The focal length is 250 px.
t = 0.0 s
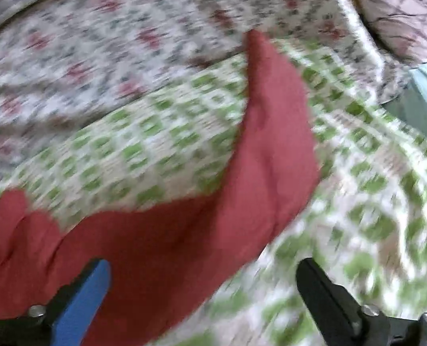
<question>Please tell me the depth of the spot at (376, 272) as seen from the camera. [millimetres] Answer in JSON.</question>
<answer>{"answer_mm": 162}</answer>
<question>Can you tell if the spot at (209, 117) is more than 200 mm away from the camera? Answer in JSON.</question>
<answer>{"answer": true}</answer>
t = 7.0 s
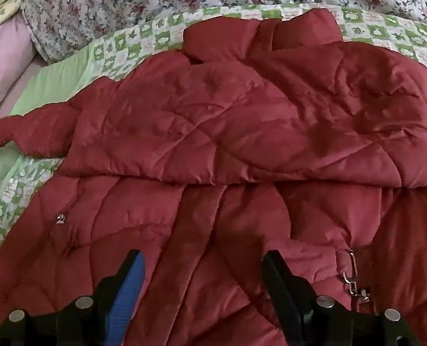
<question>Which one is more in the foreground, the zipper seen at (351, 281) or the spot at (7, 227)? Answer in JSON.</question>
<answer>{"answer": "zipper seen at (351, 281)"}</answer>
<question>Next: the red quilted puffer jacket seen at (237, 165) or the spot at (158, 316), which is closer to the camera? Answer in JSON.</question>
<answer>{"answer": "spot at (158, 316)"}</answer>
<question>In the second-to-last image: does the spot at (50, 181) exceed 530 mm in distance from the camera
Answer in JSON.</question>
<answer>{"answer": false}</answer>
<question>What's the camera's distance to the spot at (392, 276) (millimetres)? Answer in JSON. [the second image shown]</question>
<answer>{"answer_mm": 114}</answer>
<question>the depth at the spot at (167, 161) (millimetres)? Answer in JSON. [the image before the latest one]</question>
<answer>{"answer_mm": 338}</answer>
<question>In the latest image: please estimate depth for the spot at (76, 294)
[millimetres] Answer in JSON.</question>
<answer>{"answer_mm": 180}</answer>
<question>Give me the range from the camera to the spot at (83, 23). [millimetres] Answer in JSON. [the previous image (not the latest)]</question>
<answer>{"answer_mm": 332}</answer>
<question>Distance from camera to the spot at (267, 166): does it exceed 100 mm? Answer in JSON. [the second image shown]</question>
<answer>{"answer": true}</answer>
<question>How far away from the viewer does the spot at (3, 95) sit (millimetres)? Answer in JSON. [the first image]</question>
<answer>{"answer_mm": 312}</answer>
